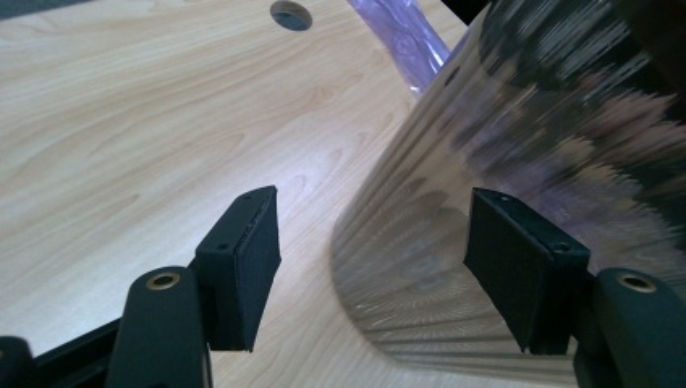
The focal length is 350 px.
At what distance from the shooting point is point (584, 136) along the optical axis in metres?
0.10

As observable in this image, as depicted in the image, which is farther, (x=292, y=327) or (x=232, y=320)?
(x=292, y=327)

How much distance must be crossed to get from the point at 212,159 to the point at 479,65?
0.23 m

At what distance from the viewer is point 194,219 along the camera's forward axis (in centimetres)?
26.5

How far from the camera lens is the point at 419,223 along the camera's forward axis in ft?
0.58

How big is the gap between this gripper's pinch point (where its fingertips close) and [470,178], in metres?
0.06

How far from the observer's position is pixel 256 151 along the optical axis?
308mm

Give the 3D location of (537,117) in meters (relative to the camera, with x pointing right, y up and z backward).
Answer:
(0.065, 0.025, -0.115)

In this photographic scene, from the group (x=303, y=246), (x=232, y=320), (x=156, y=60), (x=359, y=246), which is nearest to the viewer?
(x=232, y=320)

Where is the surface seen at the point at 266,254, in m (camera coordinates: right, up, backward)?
(-0.019, -0.015, -0.087)

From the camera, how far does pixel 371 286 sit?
23.6 centimetres

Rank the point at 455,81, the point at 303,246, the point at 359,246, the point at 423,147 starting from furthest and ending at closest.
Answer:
the point at 303,246 > the point at 359,246 > the point at 423,147 > the point at 455,81

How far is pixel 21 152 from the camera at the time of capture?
0.804ft

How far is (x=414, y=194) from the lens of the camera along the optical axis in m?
0.17

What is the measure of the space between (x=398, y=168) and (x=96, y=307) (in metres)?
0.21

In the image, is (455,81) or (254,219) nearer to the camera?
(254,219)

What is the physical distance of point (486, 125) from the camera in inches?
5.15

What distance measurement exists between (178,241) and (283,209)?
0.08m

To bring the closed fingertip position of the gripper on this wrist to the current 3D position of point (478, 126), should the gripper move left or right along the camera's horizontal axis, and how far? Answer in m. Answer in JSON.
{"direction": "right", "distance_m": 0.042}

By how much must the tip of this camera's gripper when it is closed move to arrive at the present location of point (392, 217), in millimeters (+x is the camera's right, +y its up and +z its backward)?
(18, -7, -83)

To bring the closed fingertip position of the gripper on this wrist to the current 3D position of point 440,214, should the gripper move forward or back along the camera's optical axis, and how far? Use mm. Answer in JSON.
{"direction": "forward", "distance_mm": 52}

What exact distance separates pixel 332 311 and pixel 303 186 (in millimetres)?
107

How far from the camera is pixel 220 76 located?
0.33 m

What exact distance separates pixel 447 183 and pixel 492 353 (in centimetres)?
9.4

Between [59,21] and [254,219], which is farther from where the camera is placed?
[59,21]

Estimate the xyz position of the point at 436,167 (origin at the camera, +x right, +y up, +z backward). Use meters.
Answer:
(0.043, 0.012, -0.158)

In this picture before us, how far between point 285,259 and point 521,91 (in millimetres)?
208
